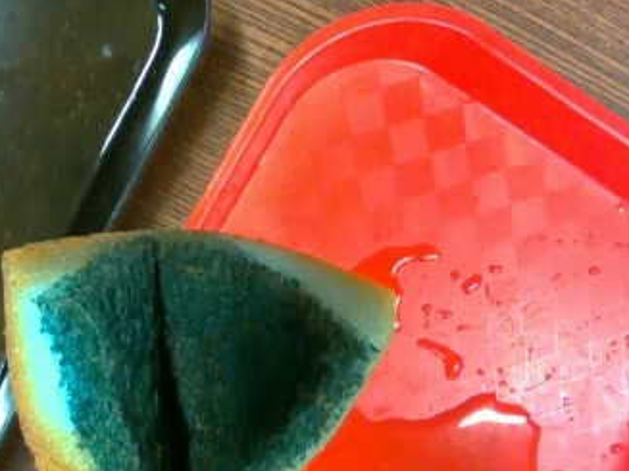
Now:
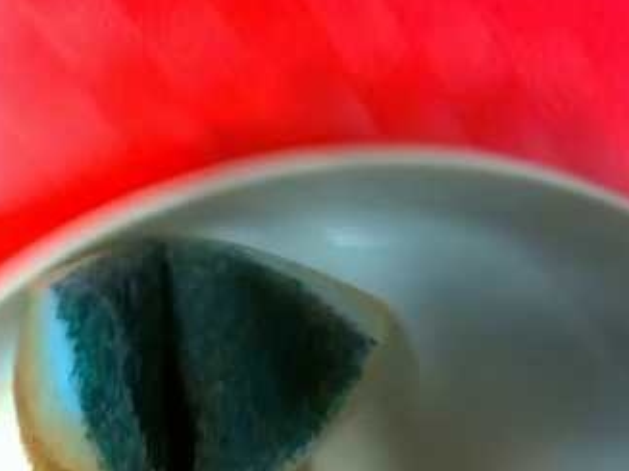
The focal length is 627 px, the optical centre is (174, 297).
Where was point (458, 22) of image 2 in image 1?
[572, 225]
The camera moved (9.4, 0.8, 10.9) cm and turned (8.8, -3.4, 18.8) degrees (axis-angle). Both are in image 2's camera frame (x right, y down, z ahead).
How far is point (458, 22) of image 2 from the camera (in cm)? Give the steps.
In image 1: (572, 225)
Lens distortion: small
Without the rotation = (572, 225) rotated by (-8.8, 3.4, -18.8) degrees = (586, 187)
Parallax in y = 187 - 22 = 165 px
Pixels from centre = 187 - 297 = -110 px
Depth = (focal length · move down - pixels from centre · move ahead) / parallax = (627 · 0.8 - (-110) · 10.9) / 165 = (501.6 - (-1199)) / 165 = 1700.6 / 165 = 10.3 cm
